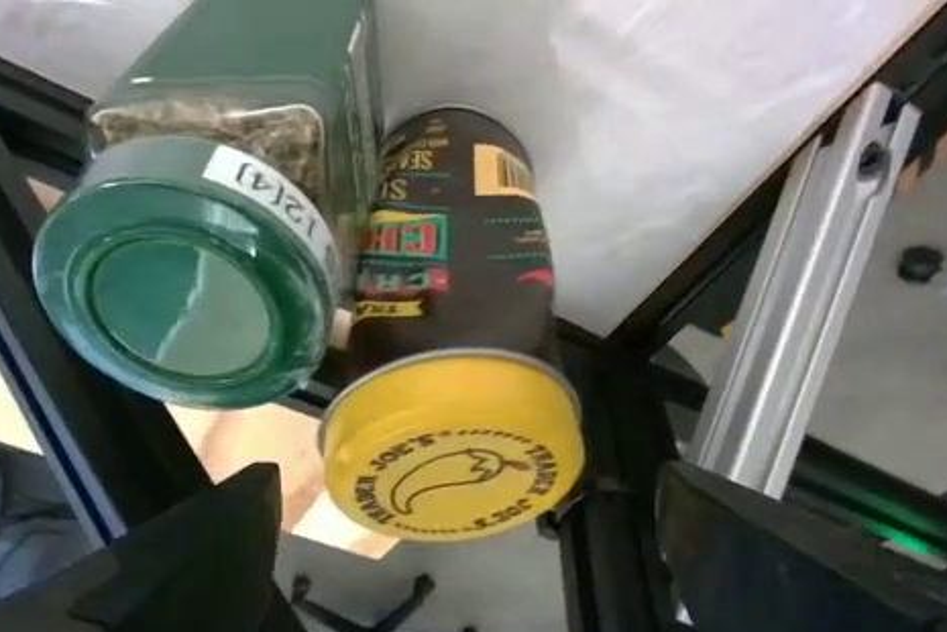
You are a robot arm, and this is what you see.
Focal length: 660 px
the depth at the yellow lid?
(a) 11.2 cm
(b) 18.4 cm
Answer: (a) 11.2 cm
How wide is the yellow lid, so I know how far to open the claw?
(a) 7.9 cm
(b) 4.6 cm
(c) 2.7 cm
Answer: (b) 4.6 cm
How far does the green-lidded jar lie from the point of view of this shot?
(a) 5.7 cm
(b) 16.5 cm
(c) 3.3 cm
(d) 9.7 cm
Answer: (d) 9.7 cm
